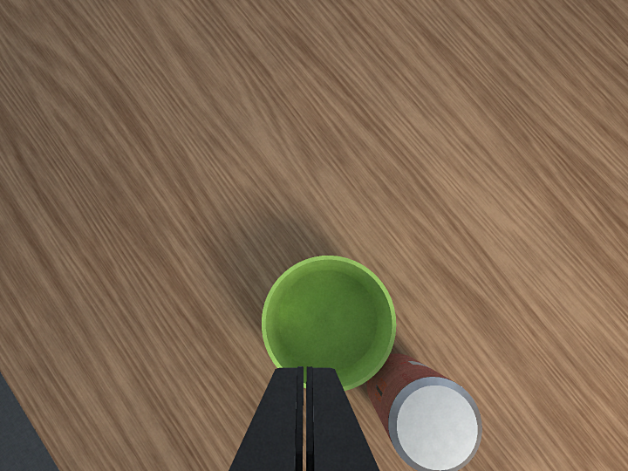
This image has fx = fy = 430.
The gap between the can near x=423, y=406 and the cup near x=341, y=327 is 0.6 centimetres.
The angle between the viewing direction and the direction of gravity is 9 deg.
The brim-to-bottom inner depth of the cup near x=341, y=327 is 6.2 centimetres.
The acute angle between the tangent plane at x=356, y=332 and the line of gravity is 90 deg.
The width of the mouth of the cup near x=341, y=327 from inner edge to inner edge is 9.2 centimetres.
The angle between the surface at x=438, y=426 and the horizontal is 0 deg.
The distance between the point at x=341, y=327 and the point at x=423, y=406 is 13.7 centimetres.
